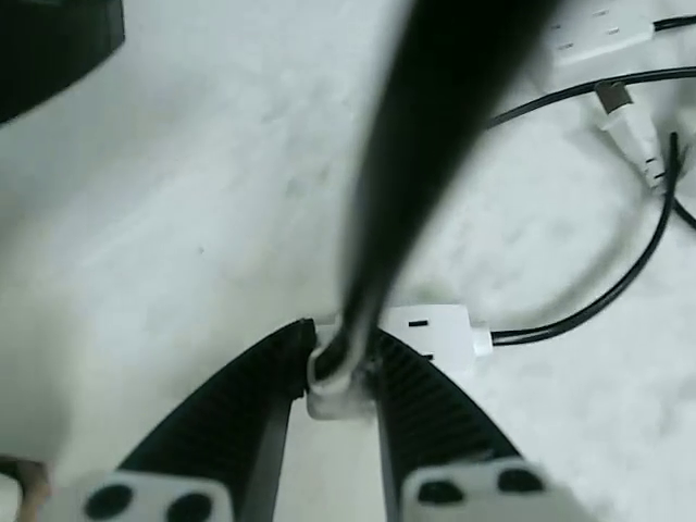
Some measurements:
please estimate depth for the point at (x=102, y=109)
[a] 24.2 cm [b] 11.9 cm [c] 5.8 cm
a
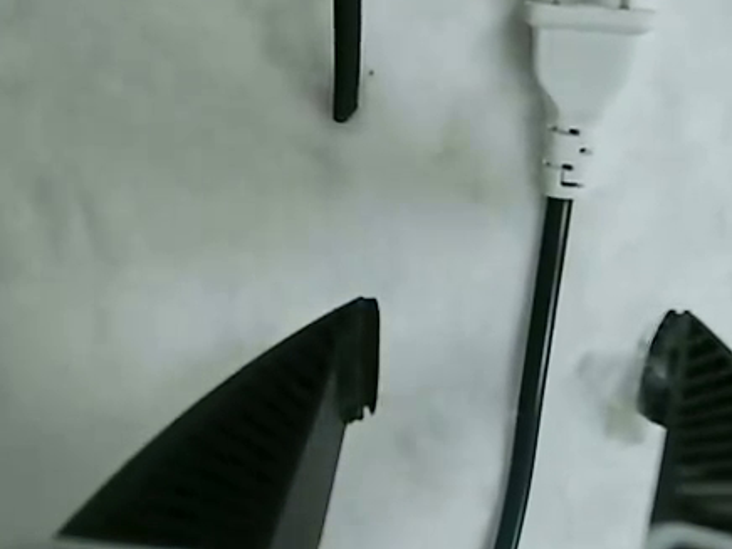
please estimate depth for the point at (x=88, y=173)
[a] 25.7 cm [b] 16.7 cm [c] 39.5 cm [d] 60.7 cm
b
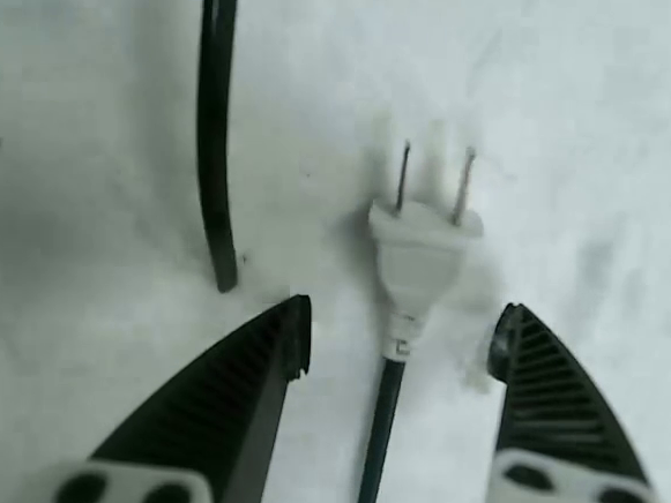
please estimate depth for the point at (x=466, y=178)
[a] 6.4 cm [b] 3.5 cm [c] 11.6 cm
c
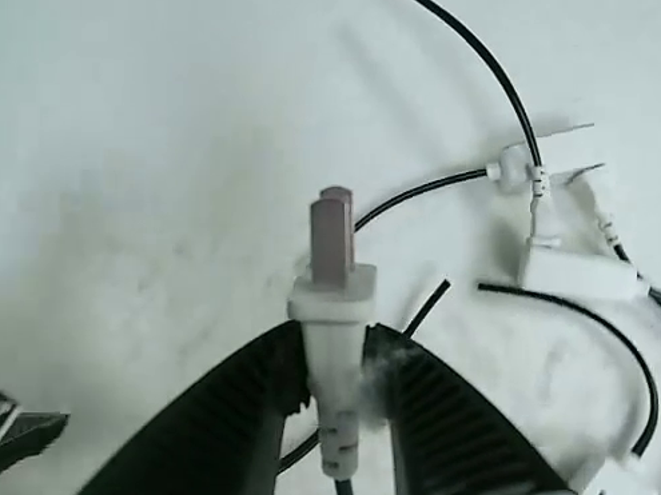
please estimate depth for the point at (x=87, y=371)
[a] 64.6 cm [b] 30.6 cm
b
